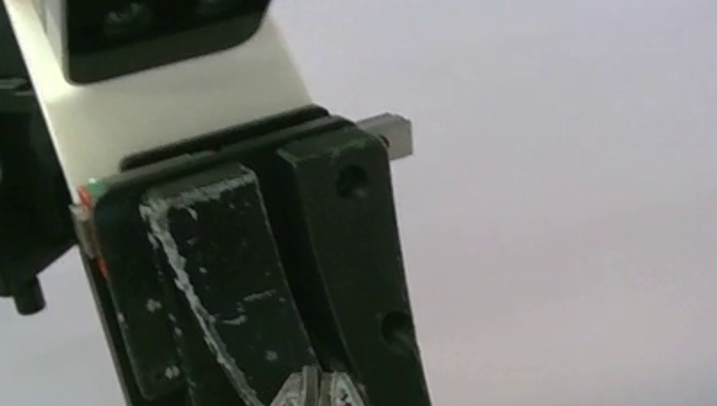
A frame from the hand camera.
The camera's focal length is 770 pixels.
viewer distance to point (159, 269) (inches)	6.1
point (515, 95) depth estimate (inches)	26.2
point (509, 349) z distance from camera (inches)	29.6
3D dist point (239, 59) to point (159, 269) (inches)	1.9
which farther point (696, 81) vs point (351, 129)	point (696, 81)
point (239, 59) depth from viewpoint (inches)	6.7
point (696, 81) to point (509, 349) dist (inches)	11.6
